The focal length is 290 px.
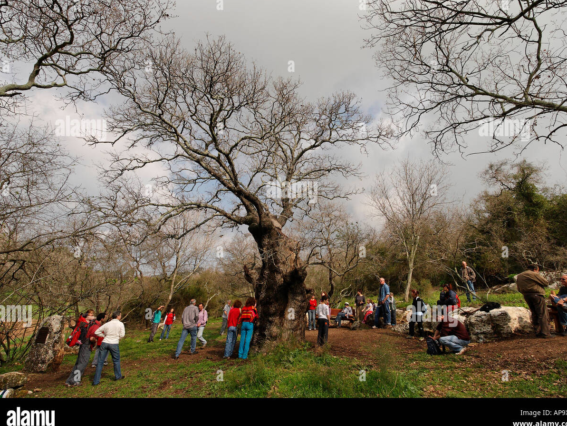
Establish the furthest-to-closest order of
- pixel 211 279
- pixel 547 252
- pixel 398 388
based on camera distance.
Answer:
pixel 211 279 → pixel 547 252 → pixel 398 388

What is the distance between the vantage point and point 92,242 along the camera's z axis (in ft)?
26.8

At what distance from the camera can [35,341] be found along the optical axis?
1026 cm

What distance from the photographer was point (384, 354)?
19.6ft

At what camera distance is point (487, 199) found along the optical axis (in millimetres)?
24755

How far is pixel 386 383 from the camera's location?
5.40 meters

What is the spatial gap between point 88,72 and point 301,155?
7960 millimetres

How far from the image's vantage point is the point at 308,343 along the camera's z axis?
32.4 ft

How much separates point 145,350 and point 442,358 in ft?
39.5

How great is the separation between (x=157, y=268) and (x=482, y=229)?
26750 mm

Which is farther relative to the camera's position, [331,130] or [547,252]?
[547,252]

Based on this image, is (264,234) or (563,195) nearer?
(264,234)

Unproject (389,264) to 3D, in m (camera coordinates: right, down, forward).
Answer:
(8.52, 4.13, 23.29)

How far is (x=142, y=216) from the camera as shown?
8.96m

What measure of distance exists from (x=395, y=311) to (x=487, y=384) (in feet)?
25.9

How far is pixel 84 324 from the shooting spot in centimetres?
854

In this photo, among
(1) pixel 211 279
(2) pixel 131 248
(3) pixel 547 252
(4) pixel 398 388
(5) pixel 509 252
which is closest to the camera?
(4) pixel 398 388

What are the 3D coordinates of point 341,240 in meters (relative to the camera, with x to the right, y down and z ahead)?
(2.66, 1.22, 13.18)

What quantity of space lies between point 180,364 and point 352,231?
380 inches

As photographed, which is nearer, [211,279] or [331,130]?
[331,130]

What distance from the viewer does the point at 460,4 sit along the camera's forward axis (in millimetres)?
5300

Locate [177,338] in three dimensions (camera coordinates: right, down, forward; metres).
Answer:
(-6.22, 7.39, 17.48)

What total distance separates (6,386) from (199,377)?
4.44 metres
